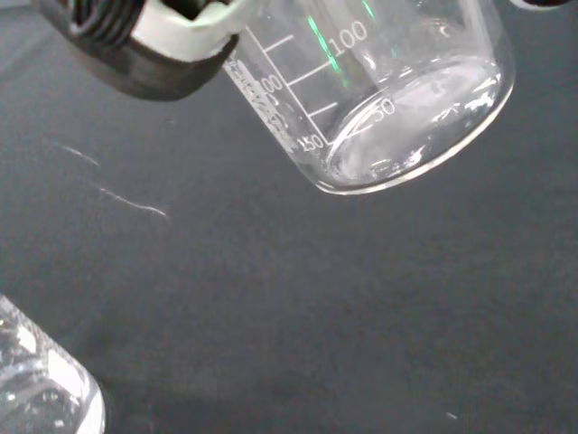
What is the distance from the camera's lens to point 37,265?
29.8 cm

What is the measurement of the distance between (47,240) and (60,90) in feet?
0.548

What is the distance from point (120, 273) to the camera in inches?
10.89

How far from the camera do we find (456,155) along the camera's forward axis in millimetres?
269

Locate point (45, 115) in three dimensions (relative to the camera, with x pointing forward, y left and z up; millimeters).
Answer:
(408, 180, 75)

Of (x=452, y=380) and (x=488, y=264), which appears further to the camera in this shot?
(x=488, y=264)

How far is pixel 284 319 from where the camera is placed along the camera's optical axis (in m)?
0.231

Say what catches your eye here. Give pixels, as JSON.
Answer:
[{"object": "held beaker", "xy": [379, 100]}]

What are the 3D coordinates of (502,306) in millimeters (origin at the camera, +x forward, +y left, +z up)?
(210, -80, -33)

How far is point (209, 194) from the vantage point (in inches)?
11.77

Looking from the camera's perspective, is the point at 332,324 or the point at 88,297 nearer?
the point at 332,324

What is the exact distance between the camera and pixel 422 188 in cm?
26.1

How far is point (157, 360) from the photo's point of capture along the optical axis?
23.5 cm

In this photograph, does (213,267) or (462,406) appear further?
(213,267)

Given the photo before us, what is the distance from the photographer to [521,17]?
1.086ft

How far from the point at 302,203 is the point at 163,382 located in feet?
0.347

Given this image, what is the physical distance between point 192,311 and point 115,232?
0.260 feet

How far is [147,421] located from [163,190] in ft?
0.445
